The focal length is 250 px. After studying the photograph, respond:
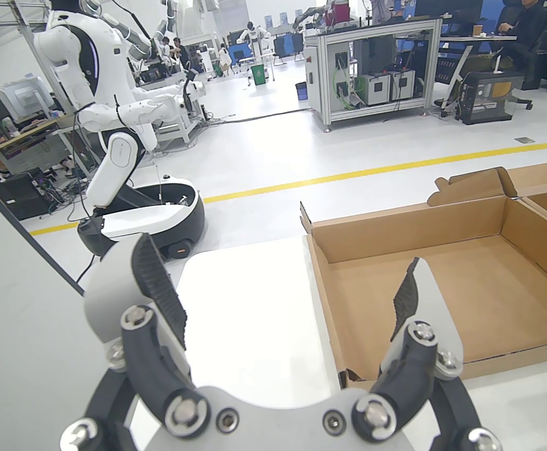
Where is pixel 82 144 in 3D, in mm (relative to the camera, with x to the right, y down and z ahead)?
(-2327, -990, 3069)

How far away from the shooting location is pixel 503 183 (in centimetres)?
38.3

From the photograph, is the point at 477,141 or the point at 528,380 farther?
the point at 477,141

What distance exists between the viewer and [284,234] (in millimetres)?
1615

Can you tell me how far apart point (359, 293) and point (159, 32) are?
4.537m

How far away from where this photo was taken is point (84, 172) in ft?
9.877

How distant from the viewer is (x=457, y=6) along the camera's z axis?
2.304m

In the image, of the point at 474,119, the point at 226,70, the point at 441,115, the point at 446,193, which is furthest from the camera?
the point at 226,70

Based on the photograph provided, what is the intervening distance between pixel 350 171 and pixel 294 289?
1.884m

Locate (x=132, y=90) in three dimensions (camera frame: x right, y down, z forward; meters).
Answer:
(-0.694, -0.664, 1.265)

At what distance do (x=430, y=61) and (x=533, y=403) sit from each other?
3319 millimetres

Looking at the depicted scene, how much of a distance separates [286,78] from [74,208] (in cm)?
464.1

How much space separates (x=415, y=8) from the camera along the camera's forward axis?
106.73 inches

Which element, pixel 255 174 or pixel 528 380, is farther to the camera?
pixel 255 174

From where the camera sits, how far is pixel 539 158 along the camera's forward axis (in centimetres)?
179.0

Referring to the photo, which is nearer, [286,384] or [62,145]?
[286,384]

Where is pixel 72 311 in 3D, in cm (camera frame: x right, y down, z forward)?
(-41.8, 17.8, 49.9)

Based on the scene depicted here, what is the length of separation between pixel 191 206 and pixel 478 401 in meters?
1.497

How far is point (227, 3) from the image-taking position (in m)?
5.469

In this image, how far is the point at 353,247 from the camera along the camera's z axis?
0.402 meters

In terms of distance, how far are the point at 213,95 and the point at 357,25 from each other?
3.616 m

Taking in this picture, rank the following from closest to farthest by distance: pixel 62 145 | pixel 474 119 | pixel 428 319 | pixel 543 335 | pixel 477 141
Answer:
pixel 428 319 → pixel 543 335 → pixel 477 141 → pixel 474 119 → pixel 62 145

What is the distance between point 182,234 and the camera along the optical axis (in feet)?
4.986
